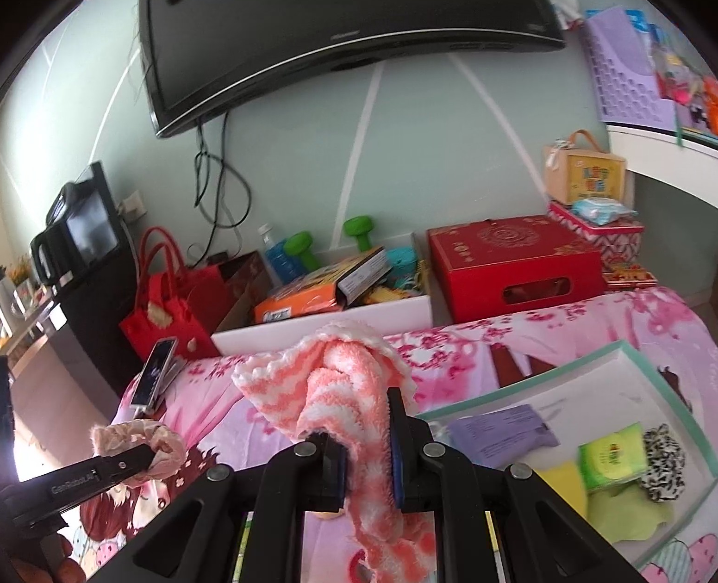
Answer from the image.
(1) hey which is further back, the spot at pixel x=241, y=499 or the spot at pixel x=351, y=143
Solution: The spot at pixel x=351, y=143
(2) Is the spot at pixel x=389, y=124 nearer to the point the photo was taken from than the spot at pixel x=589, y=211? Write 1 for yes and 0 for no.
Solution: 0
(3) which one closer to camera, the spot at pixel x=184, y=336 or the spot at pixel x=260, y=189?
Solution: The spot at pixel x=184, y=336
